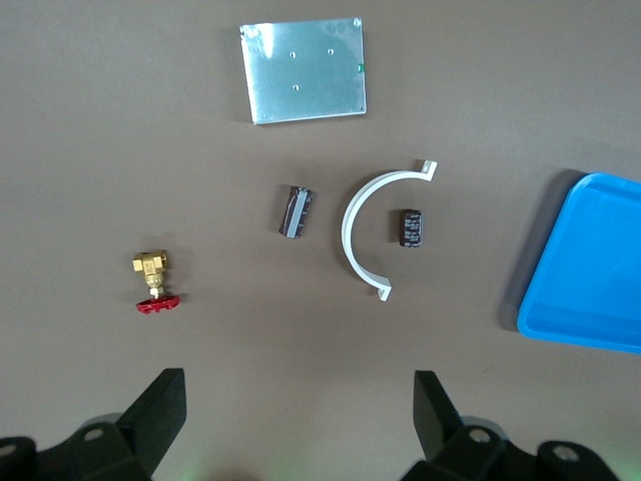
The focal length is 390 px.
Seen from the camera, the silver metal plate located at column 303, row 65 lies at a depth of 0.420 m.
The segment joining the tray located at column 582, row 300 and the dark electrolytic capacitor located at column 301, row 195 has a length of 0.500 m.
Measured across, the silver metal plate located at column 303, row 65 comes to 0.129 m.
